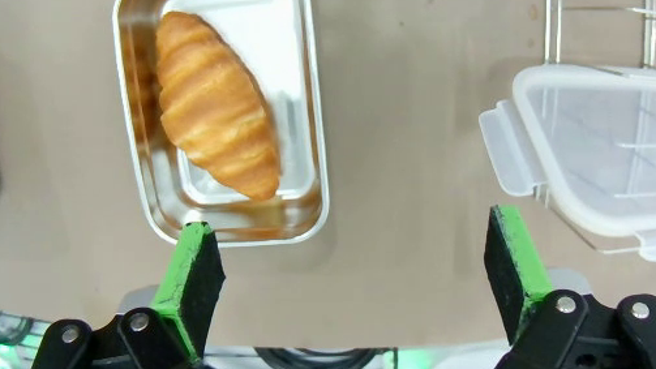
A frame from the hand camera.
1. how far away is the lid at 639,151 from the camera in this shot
248 mm
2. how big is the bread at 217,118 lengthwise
143 mm
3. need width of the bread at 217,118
69 mm
